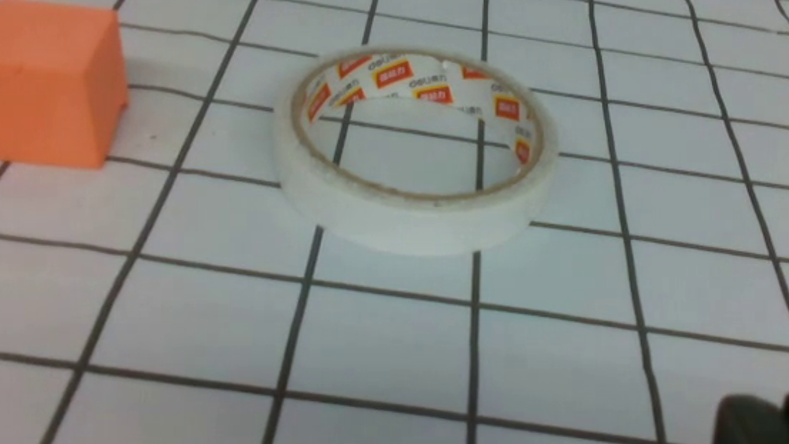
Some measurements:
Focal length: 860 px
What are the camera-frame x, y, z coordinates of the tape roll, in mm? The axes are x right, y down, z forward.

(-11, 0, 249)

